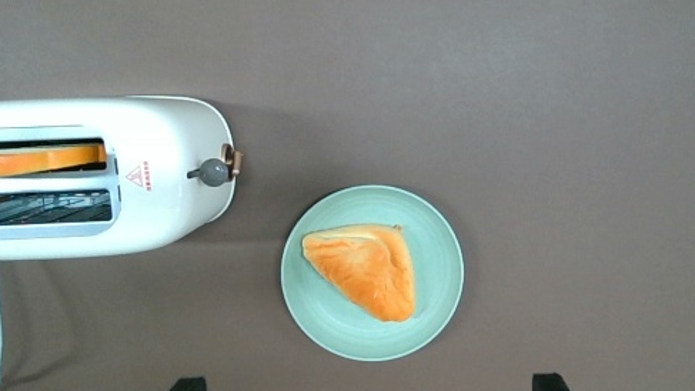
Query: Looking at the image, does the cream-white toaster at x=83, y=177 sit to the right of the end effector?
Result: No
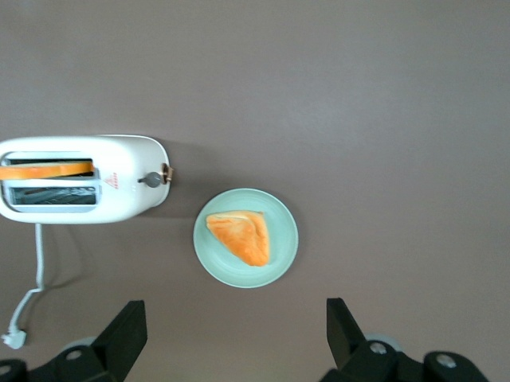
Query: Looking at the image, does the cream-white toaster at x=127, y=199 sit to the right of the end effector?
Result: No
